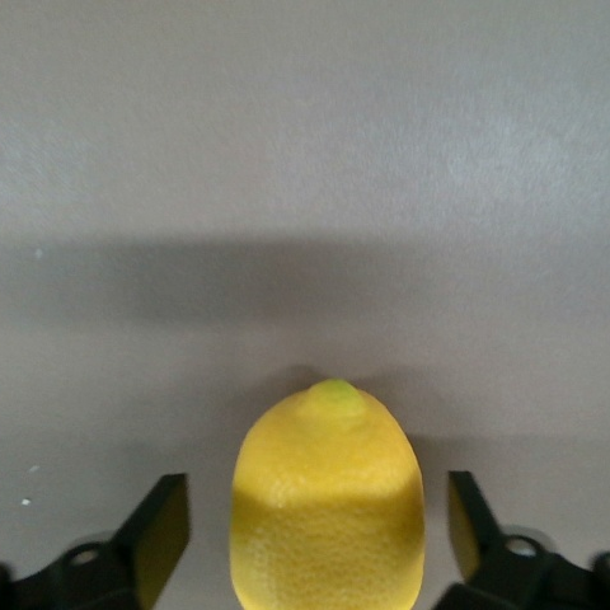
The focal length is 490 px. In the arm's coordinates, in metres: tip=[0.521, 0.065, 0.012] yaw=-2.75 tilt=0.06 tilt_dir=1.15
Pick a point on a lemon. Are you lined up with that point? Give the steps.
Lemon: pixel (328, 483)
Going straight down, the gripper lands at: (317, 485)
Error right in the image ≈ 0.006 m
Error up in the image ≈ 0.018 m
Image right, in the arm's axes = (cos(yaw), sin(yaw)) = (cos(-2.75), sin(-2.75)) = (-0.924, -0.382)
Image up, in the arm's axes = (-sin(yaw), cos(yaw)) = (0.382, -0.924)
Move = error right × image right + error up × image up = 0.006 × (-0.924, -0.382) + 0.018 × (0.382, -0.924) = (0.001, -0.019) m
Target = tip + move = (0.521, 0.065) + (0.001, -0.019) = (0.522, 0.046) m
Length of the move = √(0.001² + (-0.019)²) = 0.019 m
Lined up (within 0.02 m)? 0.019 < 0.02, so yes
